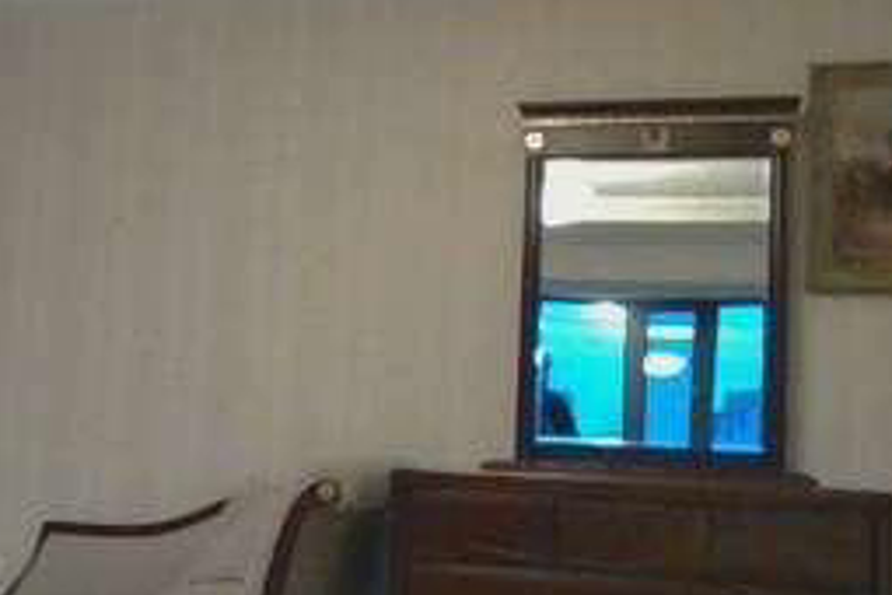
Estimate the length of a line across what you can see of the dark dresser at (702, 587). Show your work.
Real size: about 111.2 cm
Edges: (392, 584), (889, 590)
Size in pixels = sqrt((889 - 392)^2 + (590 - 584)^2) = 497 px
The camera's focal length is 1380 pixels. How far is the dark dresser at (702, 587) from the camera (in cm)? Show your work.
Distance = focal length * real size / size in pixels = 1380 * 111.2 / 497 = 308.8 cm
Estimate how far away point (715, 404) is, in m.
3.563
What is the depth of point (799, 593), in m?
3.023
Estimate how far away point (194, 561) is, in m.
3.701
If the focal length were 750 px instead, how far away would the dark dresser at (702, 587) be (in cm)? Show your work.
Distance = focal length * real size / size in pixels = 750 * 111.2 / 497 = 167.8 cm
